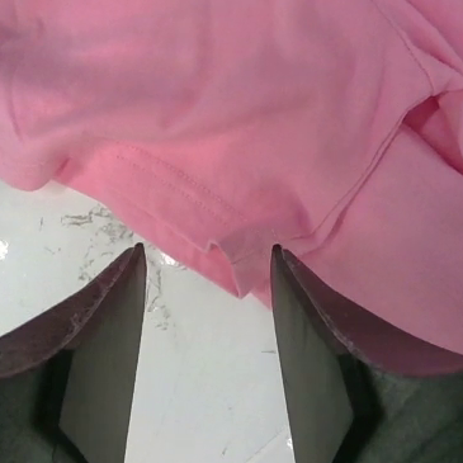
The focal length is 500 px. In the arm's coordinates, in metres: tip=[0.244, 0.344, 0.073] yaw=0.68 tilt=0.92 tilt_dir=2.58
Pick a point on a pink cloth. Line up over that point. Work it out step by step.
Pink cloth: pixel (365, 79)
Spot straight below the gripper: (258, 243)
Offset right in the image ≈ 0.041 m
Offset up in the image ≈ 0.062 m
Image right, in the arm's axes = (cos(yaw), sin(yaw)) = (cos(0.68), sin(0.68)) = (0.778, 0.629)
Image up, in the arm's axes = (-sin(yaw), cos(yaw)) = (-0.629, 0.778)
Move = offset right · image right + offset up · image up = 0.041 · (0.778, 0.629) + 0.062 · (-0.629, 0.778) = (-0.007, 0.074) m
Target = tip + move = (0.244, 0.344) + (-0.007, 0.074) = (0.237, 0.418) m
Length of the move = √((-0.007)² + 0.074²) = 0.074 m
Lined up before moving (within 0.02 m)? 0.074 ≥ 0.02, so no
